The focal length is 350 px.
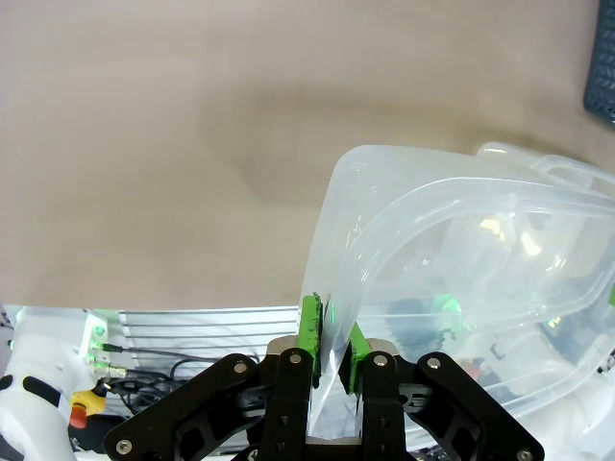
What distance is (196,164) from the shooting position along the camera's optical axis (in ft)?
0.93

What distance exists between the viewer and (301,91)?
271mm

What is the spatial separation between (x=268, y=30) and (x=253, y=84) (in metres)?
0.05

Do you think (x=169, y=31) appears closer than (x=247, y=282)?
Yes

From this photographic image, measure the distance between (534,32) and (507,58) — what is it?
2.19 inches

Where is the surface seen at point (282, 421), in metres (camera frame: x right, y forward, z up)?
(-0.007, 0.087, -0.051)

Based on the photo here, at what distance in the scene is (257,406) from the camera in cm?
10.7

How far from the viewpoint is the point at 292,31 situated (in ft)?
0.79

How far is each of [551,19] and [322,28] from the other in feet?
0.91

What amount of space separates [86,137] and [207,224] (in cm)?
13.7

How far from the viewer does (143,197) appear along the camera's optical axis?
0.28 m

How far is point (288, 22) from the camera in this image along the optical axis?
237 millimetres

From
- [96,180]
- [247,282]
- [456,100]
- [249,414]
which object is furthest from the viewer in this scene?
[247,282]

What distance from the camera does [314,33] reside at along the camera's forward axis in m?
0.25

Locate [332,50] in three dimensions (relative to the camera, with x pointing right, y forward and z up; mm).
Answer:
(20, 257, 151)

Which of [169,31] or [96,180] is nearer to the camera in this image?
[169,31]

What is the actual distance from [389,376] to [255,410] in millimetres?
46

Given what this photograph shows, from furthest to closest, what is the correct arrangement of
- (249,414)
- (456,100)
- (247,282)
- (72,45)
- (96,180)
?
(247,282)
(456,100)
(96,180)
(72,45)
(249,414)

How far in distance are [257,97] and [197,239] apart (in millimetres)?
143

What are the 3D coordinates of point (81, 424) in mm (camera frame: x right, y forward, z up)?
(-456, 523, -382)

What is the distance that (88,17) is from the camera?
193 mm

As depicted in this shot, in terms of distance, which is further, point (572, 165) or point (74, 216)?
point (572, 165)

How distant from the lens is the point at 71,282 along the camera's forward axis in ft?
1.02
